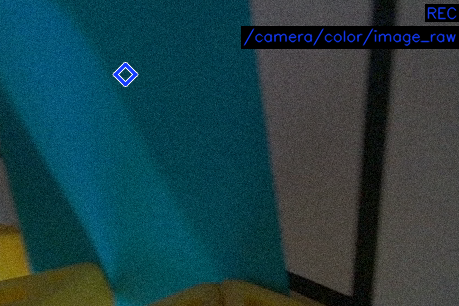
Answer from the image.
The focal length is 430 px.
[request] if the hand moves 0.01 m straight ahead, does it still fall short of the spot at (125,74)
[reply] yes
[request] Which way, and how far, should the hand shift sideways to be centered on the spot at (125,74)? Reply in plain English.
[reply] Laterally, the spot at (125,74) lies away from the gripper tips by 0.02 m to the left.
